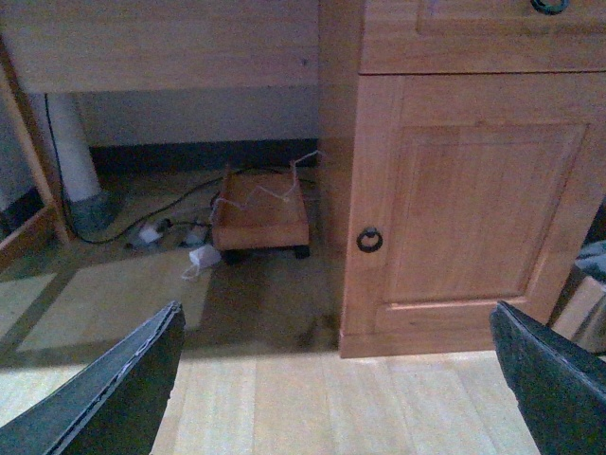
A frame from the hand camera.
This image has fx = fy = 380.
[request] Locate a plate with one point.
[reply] Not found.
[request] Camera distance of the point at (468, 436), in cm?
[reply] 61.7
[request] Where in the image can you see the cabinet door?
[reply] (472, 218)
